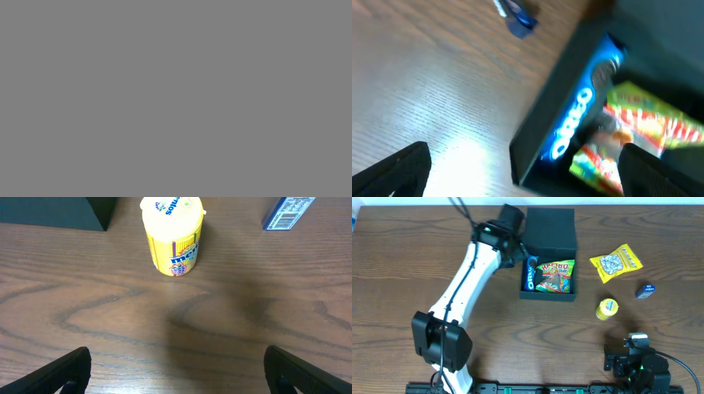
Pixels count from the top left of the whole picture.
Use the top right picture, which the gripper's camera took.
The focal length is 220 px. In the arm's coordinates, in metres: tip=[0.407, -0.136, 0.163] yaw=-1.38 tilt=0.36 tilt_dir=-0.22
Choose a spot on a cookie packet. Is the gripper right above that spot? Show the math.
Cookie packet: pixel (578, 114)
Where the gripper would land: (501, 87)
Offset right in the image ≈ 0.077 m
Offset up in the image ≈ -0.021 m
Image right, in the arm's axes = (cos(yaw), sin(yaw)) = (cos(-1.38), sin(-1.38)) = (0.190, -0.982)
Image up, in the arm's axes = (-sin(yaw), cos(yaw)) = (0.982, 0.190)
Move = offset right × image right + offset up × image up = 0.077 × (0.190, -0.982) + (-0.021) × (0.982, 0.190) = (-0.006, -0.080) m
Goal = tip + move = (0.407, -0.136) + (-0.006, -0.080) = (0.401, -0.216) m
Length of the move = √((-0.006)² + (-0.080)²) = 0.080 m
Lined up (within 0.02 m)? 0.080 ≥ 0.02, so no
